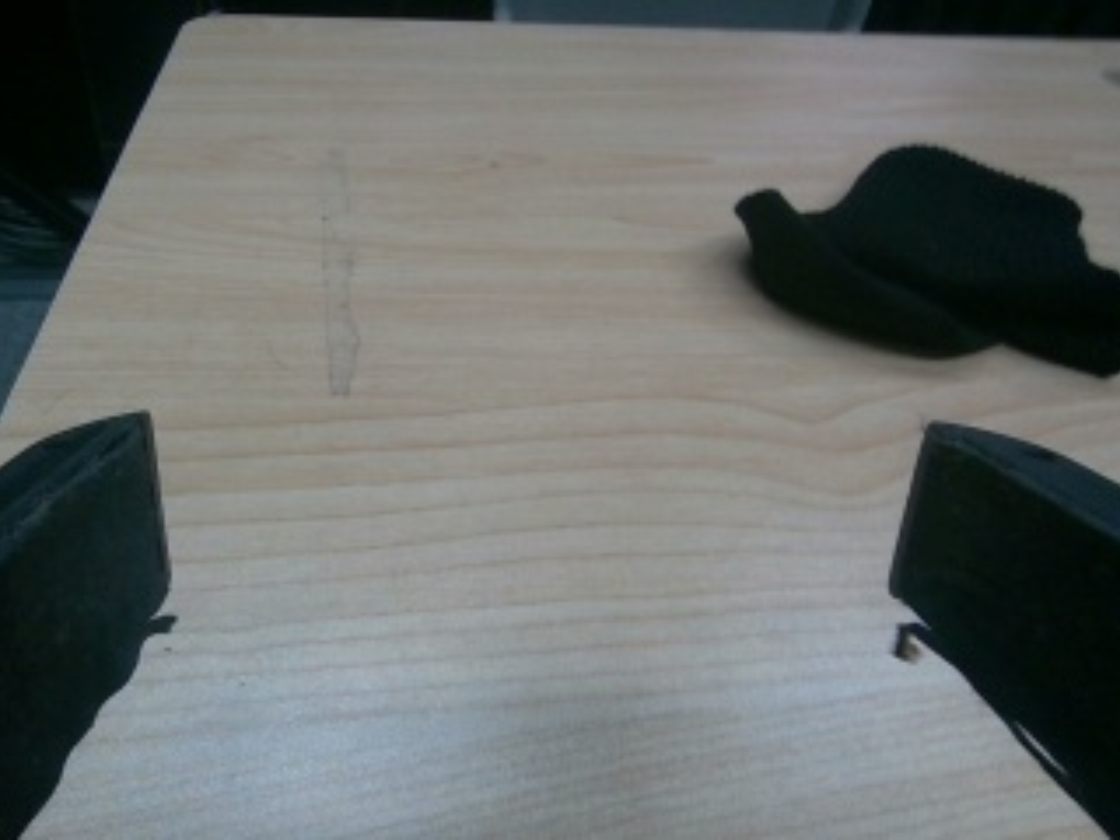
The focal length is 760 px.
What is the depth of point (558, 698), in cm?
13.5
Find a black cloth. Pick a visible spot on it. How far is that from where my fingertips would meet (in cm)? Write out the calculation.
Where the fingertips would meet: at (523, 471), depth: about 11.4 cm
Black cloth: at (939, 267), depth: about 22.1 cm
Forward = object depth - fingertip depth = 22.1 - 11.4 = 10.7 cm
Right of the fingertips: about 13.1 cm
Down from the fingertips: about -5.2 cm
Distance = sqrt(forward^2 + right^2 + down^2) = sqrt(10.7^2 + 13.1^2 + (-5.2)^2) = 17.7 cm
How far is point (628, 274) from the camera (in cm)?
24.5
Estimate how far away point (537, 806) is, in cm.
12.1
